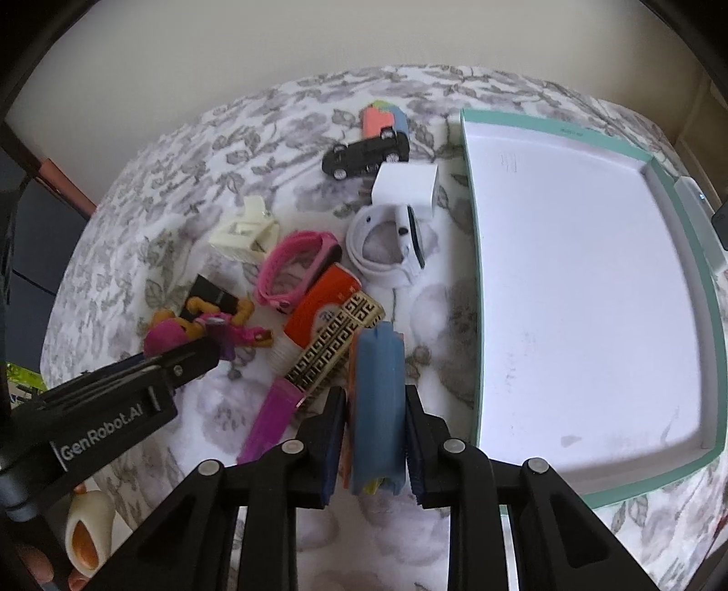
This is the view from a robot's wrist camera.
The 3D distance between the teal-rimmed white tray located at <584, 295> and the purple toy located at <269, 421> comes to 21.2 centimetres.
The 3D distance between the coloured block located at <385, 121> and the surface at <218, 430> comes to 29.9 centimetres.
The 3D distance between the white box located at <405, 184> and the surface at <404, 84> comes to 23.9 centimetres.
The 3D distance between the surface at <439, 312> and the surface at <320, 451> comes to 11.6 centimetres.
The 3D distance between the surface at <179, 478> and the surface at <416, 353> comes to 21.4 centimetres.
The purple toy located at <269, 421> lies at roughly 14.5 centimetres from the camera.
